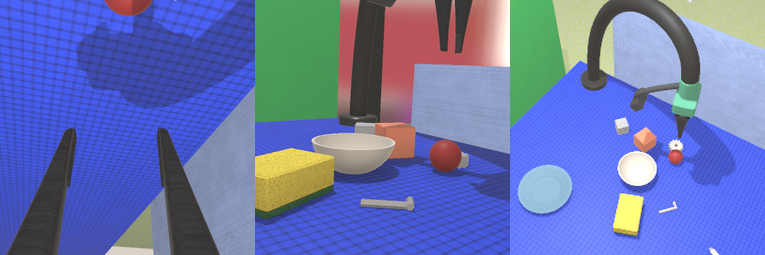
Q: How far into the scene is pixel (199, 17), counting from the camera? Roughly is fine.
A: 0.25 metres
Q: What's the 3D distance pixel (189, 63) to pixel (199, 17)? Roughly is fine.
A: 0.06 metres
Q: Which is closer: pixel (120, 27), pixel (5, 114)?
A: Pixel (120, 27)
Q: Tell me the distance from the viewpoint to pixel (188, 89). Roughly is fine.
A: 0.34 metres
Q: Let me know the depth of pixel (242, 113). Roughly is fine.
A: 0.72 metres
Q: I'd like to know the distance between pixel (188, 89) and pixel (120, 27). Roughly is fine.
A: 0.12 metres
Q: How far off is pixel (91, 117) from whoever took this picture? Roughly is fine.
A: 0.38 metres
